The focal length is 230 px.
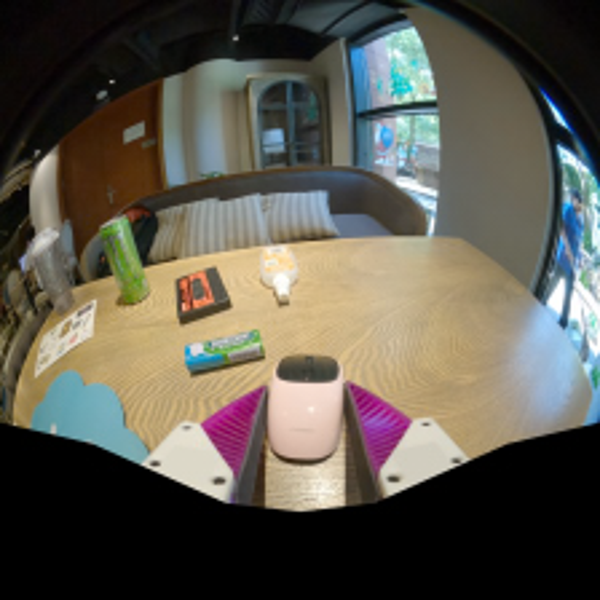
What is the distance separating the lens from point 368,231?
106.1 centimetres

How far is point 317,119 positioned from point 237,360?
2803 mm

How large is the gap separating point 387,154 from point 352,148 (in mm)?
394

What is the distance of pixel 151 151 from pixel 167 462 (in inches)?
125.39

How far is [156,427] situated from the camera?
6.53 inches

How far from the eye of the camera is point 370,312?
0.972 feet

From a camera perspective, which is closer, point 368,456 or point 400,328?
point 368,456

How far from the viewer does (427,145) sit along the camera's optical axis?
1142 millimetres

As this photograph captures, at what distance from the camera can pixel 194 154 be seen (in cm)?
207.3

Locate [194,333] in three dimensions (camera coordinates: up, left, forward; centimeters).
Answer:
(-4.3, 13.6, 27.6)

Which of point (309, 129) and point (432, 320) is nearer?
point (432, 320)

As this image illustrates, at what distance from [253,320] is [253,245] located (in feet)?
2.578

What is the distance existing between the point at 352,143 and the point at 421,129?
2.714ft

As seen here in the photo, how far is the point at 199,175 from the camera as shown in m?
2.225

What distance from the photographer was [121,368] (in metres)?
0.222

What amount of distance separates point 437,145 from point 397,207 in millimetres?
662

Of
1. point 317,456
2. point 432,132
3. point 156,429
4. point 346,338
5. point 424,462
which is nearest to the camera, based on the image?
point 424,462

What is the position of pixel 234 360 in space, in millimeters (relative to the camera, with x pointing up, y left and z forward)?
(-62, 67, 228)

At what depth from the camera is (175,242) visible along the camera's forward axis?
41.39 inches

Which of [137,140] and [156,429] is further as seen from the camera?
[137,140]

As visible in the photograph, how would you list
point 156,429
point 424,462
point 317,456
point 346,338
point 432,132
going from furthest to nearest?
point 432,132, point 346,338, point 156,429, point 317,456, point 424,462

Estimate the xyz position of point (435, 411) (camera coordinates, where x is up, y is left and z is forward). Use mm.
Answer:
(-103, -125, 171)

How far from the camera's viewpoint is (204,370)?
8.97 inches
